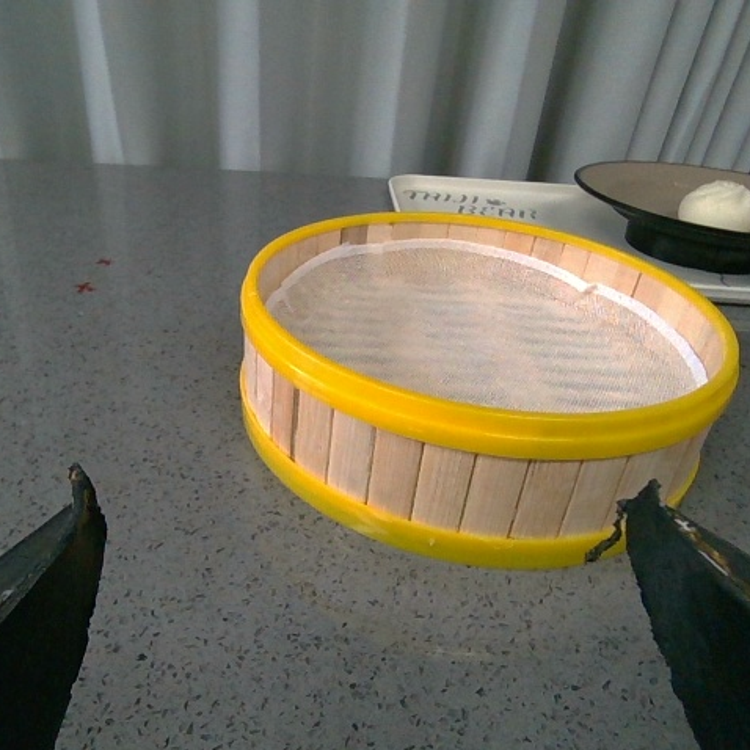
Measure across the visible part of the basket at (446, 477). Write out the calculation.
Real size: about 18.1 cm
Opposite edges: (245, 346), (706, 434)
Apparent size = sqrt((706 - 245)^2 + (434 - 346)^2) = 469 px
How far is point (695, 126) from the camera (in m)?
0.675
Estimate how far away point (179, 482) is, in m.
0.265
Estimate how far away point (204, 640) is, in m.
0.202
